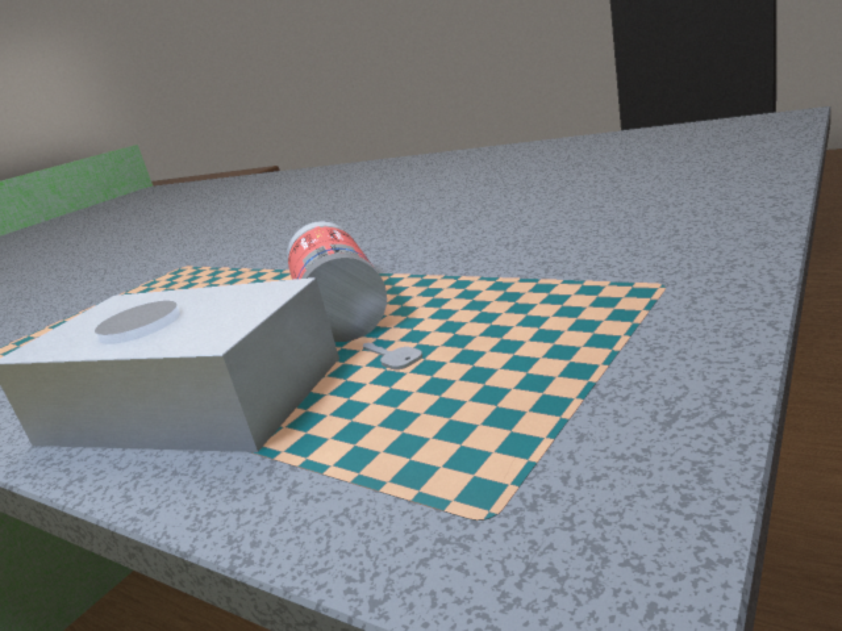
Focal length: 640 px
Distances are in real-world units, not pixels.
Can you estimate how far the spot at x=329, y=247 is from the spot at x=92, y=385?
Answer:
186 mm.
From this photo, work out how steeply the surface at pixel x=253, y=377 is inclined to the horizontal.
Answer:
90°.
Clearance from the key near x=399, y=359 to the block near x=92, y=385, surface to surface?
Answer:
19 mm.
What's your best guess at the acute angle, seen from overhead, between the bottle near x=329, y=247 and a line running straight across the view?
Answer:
75°.
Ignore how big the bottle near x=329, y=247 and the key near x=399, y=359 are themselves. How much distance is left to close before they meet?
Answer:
16 mm.
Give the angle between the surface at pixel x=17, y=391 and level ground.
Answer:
90°.
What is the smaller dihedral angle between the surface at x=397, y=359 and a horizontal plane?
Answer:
2°.
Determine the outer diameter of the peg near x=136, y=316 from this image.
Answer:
51 mm.
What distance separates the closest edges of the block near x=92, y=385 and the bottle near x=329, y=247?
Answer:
11 mm.
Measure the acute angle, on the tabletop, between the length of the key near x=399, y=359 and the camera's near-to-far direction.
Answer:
35°.
